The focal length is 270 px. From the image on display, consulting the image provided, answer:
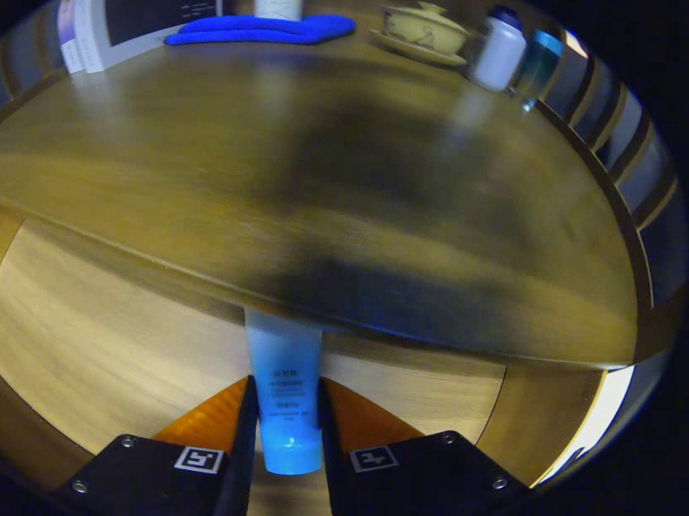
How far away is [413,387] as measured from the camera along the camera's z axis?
0.17 meters

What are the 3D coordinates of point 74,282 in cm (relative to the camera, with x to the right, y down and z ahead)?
(-20.7, 2.0, 13.5)

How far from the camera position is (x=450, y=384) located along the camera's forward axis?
0.563 feet

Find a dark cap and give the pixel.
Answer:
(505, 14)

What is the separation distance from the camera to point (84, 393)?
0.10 meters

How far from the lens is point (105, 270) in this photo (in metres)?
0.15

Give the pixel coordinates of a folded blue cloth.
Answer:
[264,28]

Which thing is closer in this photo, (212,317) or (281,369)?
(281,369)

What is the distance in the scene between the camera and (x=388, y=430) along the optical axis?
3.51 inches

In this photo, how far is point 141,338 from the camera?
13.8 cm

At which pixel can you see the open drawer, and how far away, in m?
[109, 347], 0.127 m

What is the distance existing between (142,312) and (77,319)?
0.06 meters

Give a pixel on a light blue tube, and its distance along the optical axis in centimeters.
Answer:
(286, 389), 12.0 centimeters

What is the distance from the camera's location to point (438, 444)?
7.1 cm

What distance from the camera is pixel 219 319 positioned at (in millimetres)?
157

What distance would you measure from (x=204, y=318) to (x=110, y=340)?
78 millimetres

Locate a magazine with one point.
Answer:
(136, 10)

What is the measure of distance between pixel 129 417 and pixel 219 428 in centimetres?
10.8

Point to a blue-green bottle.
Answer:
(538,63)

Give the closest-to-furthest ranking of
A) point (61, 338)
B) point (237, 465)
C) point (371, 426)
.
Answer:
point (237, 465)
point (371, 426)
point (61, 338)

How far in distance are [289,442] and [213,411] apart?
0.05m

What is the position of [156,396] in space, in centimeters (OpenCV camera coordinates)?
(-11.6, 10.6, 12.5)

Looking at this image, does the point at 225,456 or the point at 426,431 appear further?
the point at 426,431
